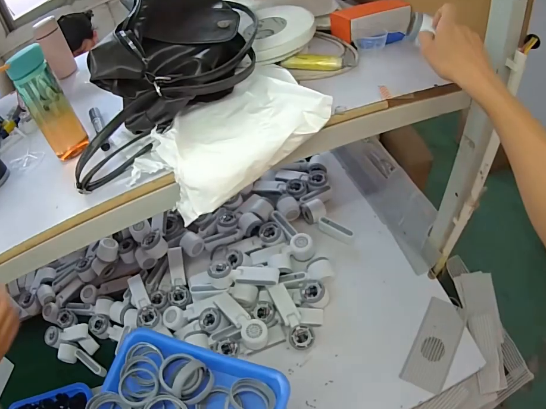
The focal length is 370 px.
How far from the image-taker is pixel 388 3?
624mm

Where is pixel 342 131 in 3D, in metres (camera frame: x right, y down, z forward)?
(0.098, -0.106, 0.511)

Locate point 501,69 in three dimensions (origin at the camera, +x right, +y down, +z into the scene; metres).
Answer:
(0.358, -0.226, 0.472)

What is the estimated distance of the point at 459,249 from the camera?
1606mm

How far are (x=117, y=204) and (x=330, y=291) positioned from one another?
1.901ft

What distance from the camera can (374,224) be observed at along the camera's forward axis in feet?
3.198

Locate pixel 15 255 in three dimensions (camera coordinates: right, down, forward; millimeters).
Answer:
(-369, 61, 426)

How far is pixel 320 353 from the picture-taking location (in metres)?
0.773

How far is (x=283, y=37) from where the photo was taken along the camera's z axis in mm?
562

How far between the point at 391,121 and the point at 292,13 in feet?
0.906

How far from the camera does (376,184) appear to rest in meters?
1.050

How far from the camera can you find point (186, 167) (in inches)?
17.30

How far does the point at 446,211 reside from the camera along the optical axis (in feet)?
2.483

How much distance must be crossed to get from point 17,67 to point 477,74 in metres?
0.589

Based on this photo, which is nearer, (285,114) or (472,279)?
(285,114)

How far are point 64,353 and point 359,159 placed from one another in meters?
1.051

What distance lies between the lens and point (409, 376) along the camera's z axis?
709mm

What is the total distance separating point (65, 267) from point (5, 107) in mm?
524

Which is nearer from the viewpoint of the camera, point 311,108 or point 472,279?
point 311,108

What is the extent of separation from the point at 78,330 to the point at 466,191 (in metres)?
1.013

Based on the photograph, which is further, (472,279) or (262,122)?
(472,279)
